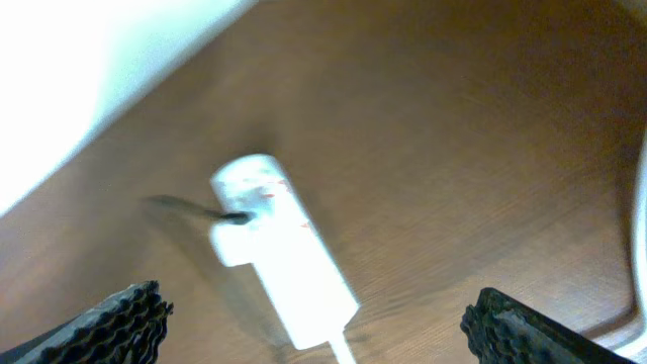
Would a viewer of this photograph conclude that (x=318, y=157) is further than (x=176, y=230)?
No

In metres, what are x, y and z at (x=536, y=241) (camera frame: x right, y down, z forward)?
(0.198, 0.055, 0.298)

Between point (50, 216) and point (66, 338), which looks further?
point (50, 216)

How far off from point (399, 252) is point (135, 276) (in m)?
0.329

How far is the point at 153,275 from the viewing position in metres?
0.407

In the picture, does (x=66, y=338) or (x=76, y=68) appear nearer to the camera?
(x=66, y=338)

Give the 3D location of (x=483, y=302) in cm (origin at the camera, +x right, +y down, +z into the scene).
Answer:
(4.6, 3.4, 9.1)

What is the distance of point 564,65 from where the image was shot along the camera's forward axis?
313 mm

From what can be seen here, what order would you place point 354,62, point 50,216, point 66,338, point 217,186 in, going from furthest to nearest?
point 50,216, point 217,186, point 354,62, point 66,338

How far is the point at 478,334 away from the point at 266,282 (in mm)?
274

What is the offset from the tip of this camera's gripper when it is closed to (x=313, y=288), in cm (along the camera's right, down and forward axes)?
(-0.6, 7.2, 22.9)

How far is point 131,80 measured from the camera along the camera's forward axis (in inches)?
17.40

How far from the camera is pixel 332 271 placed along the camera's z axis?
1.086 ft

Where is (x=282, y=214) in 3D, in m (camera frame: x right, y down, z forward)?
(-0.040, 0.035, 0.342)

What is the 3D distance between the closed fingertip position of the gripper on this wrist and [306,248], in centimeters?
24.0

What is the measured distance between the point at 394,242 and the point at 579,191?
17.2 centimetres

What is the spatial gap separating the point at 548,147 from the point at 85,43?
50.1cm

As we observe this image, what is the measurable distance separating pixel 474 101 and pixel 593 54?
0.370 ft

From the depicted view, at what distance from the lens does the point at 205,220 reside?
39.7 cm

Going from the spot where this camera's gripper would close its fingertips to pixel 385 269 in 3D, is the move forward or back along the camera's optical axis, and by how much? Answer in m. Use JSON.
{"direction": "forward", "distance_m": 0.236}

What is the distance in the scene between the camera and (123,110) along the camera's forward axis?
18.16 inches

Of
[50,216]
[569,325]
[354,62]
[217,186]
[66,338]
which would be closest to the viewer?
[66,338]

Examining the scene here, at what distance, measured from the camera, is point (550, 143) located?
1.006 feet

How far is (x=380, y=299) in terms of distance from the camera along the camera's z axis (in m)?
0.328

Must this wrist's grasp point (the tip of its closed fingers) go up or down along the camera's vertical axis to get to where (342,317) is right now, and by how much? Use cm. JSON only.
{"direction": "down", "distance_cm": 10.2}

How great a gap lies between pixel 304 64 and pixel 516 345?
0.369 metres

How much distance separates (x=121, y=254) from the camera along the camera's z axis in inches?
16.74
